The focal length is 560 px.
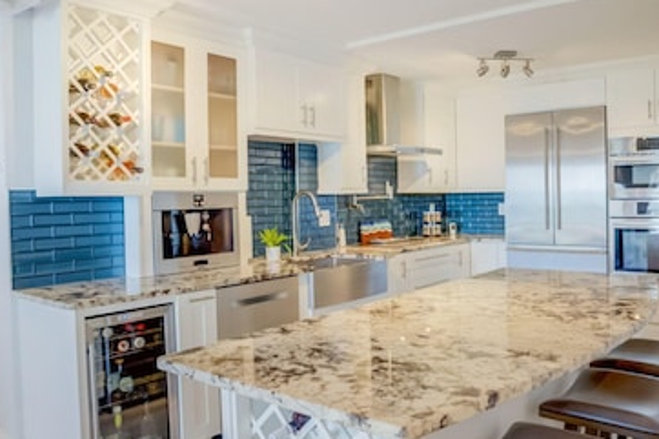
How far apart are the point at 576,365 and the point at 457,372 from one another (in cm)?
31

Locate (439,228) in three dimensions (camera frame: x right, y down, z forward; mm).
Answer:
(1075, 87, 5349)

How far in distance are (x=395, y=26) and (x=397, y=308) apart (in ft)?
6.70

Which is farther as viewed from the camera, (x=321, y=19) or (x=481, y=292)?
(x=321, y=19)

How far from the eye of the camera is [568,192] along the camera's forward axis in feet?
13.8

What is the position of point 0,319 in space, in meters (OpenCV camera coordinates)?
(-1.60, 0.49, 2.97)

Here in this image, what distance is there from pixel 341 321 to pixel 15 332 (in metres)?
1.81

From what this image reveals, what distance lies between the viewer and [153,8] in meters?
2.93

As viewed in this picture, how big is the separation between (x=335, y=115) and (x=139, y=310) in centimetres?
208

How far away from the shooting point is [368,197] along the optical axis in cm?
480

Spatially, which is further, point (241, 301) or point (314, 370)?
point (241, 301)

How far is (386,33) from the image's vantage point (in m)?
3.59

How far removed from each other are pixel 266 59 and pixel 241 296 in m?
1.54

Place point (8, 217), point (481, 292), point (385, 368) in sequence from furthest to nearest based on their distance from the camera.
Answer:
point (8, 217)
point (481, 292)
point (385, 368)

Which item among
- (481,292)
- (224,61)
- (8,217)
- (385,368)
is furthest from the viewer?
(224,61)

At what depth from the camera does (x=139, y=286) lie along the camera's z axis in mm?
2839

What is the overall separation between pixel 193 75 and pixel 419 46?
1513mm

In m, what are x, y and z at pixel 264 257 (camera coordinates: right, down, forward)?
(-0.42, 0.26, 3.93)

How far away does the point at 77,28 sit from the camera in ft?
8.93

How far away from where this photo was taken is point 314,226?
428 centimetres

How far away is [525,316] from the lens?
72.9 inches

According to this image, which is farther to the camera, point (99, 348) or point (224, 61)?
point (224, 61)

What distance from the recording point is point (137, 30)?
293 centimetres
